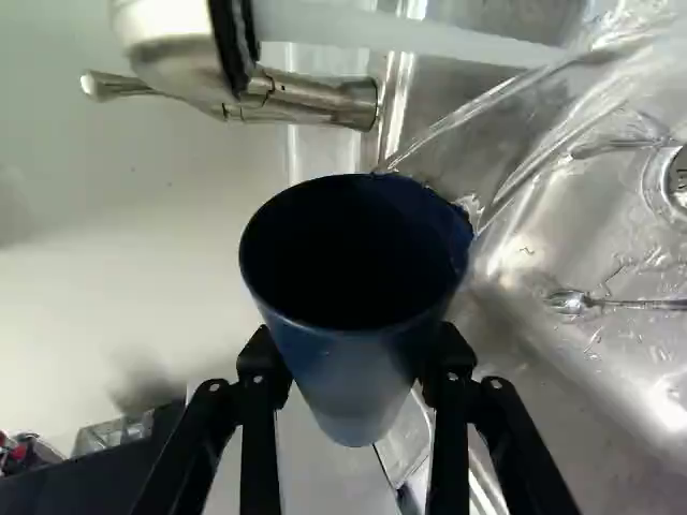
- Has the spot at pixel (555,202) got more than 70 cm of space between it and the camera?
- no
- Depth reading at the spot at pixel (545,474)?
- 8.4 cm
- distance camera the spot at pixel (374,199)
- 12.4 cm
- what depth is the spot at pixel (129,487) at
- 38.5 cm
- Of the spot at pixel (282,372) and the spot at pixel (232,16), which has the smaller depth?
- the spot at pixel (232,16)
